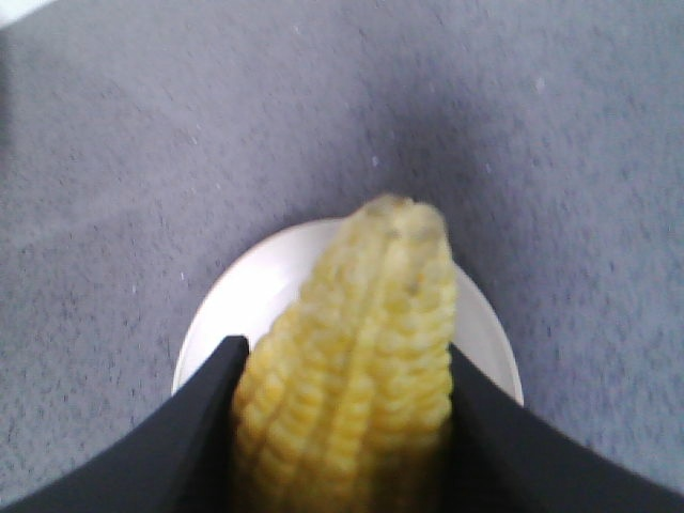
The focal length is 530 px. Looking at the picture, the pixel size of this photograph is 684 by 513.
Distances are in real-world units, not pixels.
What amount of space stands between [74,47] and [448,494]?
51.1 centimetres

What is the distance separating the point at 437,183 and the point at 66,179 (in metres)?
0.300

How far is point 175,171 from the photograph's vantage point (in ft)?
1.315

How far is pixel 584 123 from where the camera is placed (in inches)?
12.29

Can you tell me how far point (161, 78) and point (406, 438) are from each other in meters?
0.409

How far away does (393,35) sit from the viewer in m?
0.373

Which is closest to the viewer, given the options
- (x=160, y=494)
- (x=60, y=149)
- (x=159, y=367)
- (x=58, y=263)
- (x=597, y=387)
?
(x=160, y=494)

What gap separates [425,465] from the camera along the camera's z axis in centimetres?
9.0

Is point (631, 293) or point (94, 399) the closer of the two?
point (631, 293)

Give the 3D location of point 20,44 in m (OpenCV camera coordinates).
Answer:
(-0.289, -0.175, 0.505)

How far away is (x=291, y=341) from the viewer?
89 mm

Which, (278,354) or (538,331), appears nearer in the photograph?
(278,354)

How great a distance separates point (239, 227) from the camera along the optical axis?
36.6cm

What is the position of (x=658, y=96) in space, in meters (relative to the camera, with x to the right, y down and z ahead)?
(0.188, -0.076, 0.303)

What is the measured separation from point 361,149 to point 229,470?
297mm

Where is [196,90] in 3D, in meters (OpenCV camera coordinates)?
(-0.103, -0.110, 0.418)

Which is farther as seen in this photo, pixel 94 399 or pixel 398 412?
pixel 94 399

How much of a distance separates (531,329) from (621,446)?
0.221 ft

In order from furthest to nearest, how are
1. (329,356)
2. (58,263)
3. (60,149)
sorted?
(60,149), (58,263), (329,356)

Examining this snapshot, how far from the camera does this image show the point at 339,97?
0.373 meters

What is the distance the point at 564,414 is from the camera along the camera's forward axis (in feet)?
0.891

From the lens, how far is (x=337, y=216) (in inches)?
13.62

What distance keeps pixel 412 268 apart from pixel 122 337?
1.090 feet
